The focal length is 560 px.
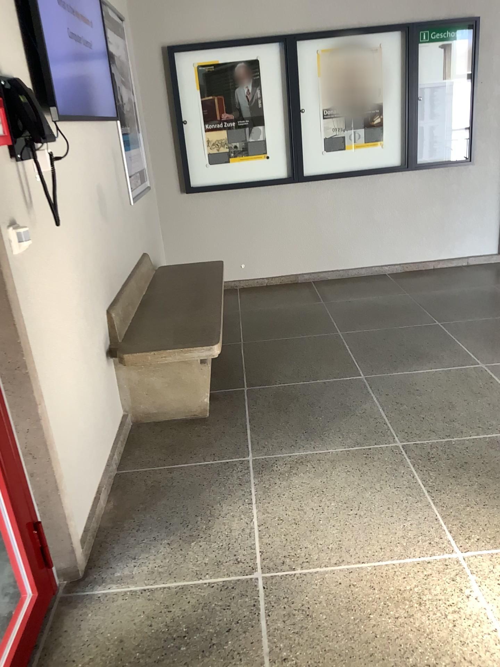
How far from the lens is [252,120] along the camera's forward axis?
15.0 feet

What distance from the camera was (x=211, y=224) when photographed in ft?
16.0

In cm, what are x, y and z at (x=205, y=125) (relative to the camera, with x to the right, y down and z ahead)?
(-37, -170, 457)

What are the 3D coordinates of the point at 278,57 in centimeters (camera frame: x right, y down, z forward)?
(22, -217, 441)

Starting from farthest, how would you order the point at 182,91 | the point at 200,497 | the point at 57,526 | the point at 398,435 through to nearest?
the point at 182,91
the point at 398,435
the point at 200,497
the point at 57,526

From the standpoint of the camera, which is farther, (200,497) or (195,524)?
(200,497)

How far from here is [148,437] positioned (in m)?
2.75

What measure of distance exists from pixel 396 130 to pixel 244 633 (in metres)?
4.11

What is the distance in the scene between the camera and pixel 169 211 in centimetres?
483

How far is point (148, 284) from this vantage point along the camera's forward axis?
11.9 feet

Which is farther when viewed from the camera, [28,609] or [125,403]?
[125,403]

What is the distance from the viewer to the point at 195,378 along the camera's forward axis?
2820 millimetres

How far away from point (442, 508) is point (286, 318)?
7.38ft

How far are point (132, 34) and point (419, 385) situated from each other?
3.42 meters

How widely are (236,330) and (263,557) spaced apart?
2183mm

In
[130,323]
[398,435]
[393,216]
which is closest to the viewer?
[398,435]

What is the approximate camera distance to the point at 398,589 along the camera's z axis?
5.76ft

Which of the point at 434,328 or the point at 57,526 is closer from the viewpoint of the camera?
the point at 57,526

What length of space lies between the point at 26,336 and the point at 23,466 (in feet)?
1.31

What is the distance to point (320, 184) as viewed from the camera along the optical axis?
15.8ft

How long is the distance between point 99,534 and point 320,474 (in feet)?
3.03

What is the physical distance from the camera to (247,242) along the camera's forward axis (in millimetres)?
4926

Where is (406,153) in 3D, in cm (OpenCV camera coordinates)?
(131, -150, 468)
